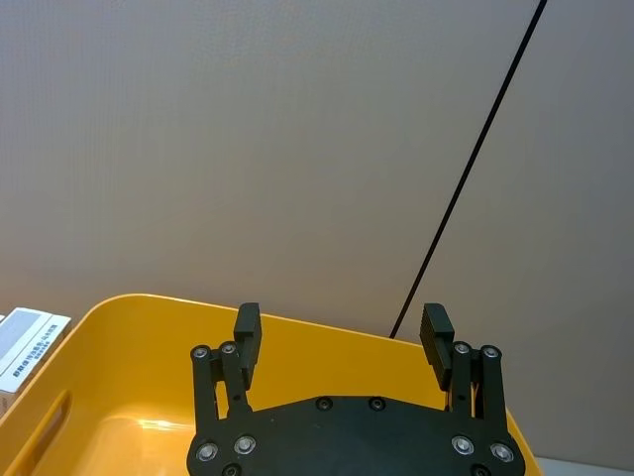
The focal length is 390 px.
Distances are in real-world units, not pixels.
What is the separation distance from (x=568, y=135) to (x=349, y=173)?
13.9 cm

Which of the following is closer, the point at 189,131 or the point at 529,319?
the point at 189,131

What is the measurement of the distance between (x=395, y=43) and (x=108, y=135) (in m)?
0.181

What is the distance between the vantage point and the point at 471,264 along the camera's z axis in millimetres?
288

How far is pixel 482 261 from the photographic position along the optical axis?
0.287m

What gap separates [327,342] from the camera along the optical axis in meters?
0.309

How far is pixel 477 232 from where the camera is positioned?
10.85 inches

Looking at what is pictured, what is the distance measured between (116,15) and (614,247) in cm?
35.7

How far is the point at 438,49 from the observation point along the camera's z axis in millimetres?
219

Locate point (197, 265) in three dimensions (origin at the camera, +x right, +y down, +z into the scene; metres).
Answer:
(-0.089, 0.020, 0.286)

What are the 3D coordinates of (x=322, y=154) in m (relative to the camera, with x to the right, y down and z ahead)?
(0.002, -0.053, 0.248)

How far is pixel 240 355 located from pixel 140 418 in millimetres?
231

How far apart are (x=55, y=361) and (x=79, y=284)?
87mm

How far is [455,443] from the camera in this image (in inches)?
4.22

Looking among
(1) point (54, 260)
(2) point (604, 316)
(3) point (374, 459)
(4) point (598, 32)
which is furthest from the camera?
(2) point (604, 316)

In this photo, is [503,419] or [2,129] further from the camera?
[2,129]

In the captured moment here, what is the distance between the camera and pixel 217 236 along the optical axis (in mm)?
275

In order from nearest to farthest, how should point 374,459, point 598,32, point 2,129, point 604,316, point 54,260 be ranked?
point 374,459 → point 598,32 → point 2,129 → point 54,260 → point 604,316

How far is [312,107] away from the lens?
9.21 inches

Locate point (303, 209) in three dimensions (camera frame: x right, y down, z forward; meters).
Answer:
(-0.010, -0.019, 0.266)

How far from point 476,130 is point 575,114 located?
0.060m

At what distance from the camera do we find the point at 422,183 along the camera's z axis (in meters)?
0.258

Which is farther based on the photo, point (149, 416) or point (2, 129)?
point (149, 416)
